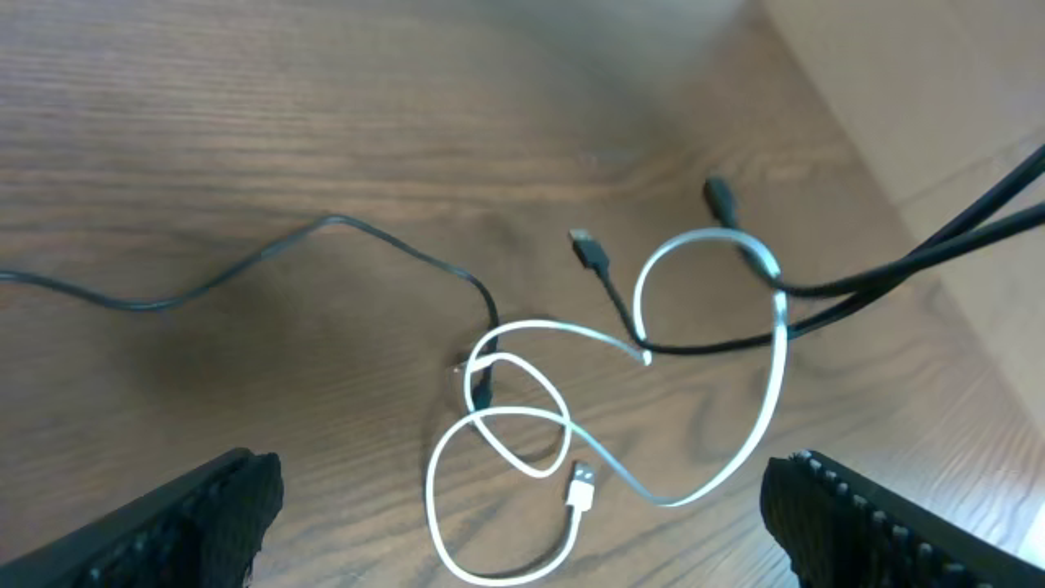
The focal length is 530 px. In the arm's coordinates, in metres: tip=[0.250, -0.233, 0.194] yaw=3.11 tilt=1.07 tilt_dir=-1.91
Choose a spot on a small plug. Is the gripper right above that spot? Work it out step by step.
Small plug: at (582, 482)
Where the gripper would land: (314, 554)
Error right in the picture ~ 0.148 m
Error up in the picture ~ 0.047 m
Picture right, in the arm's axes = (cos(yaw), sin(yaw)) = (cos(3.11), sin(3.11)) = (-1.000, 0.032)
Picture up, in the arm's axes = (-sin(yaw), cos(yaw)) = (-0.032, -1.000)
Move = error right * picture right + error up * picture up = 0.148 * (-1.000, 0.032) + 0.047 * (-0.032, -1.000) = (-0.150, -0.042) m
Goal = tip + move = (0.250, -0.233) + (-0.150, -0.042) = (0.100, -0.275) m
Length of the move = sqrt((-0.150)**2 + (-0.042)**2) = 0.156 m
Lined up (within 0.02 m)? 0.156 >= 0.02, so no
